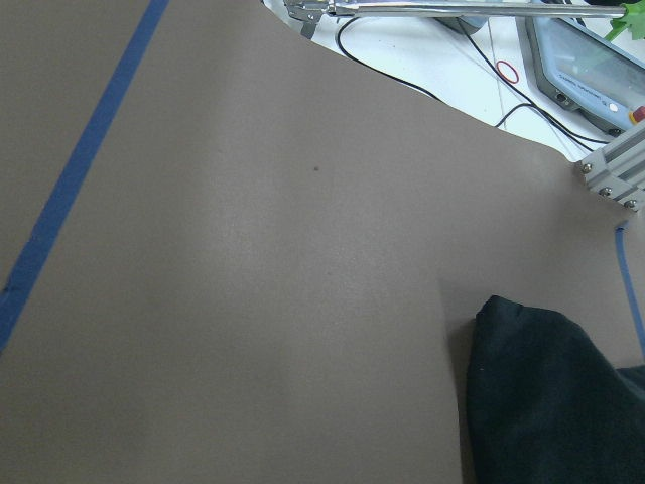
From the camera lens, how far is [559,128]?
0.676 metres

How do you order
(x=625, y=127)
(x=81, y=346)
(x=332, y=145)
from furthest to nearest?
(x=625, y=127), (x=332, y=145), (x=81, y=346)

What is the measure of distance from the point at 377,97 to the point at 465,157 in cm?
8.2

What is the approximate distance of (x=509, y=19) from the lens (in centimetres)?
77.4

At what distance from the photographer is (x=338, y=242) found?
27.3 centimetres

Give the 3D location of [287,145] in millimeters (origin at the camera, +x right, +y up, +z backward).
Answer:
(-22, 61, -290)

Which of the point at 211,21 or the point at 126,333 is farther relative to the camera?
the point at 211,21

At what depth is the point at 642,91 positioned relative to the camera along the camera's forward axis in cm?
80.9

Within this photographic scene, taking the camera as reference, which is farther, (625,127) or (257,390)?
(625,127)

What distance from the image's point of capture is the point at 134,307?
208 millimetres

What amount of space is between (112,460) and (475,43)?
68.1 centimetres

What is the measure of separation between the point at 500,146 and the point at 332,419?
0.275 meters

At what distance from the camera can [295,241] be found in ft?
0.854

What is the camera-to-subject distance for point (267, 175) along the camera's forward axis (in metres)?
0.273

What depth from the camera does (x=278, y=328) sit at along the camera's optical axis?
23.2 centimetres

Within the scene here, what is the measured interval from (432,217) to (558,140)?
1.472 feet

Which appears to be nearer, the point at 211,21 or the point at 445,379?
the point at 445,379

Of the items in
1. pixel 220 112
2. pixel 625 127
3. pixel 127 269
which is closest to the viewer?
pixel 127 269

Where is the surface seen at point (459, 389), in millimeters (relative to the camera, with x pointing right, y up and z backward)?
(76, -81, -263)

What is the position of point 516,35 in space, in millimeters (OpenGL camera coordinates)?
(313, 338, -757)

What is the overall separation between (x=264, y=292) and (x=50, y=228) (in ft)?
0.331

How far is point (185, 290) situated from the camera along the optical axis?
221mm

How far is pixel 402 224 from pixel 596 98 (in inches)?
22.75
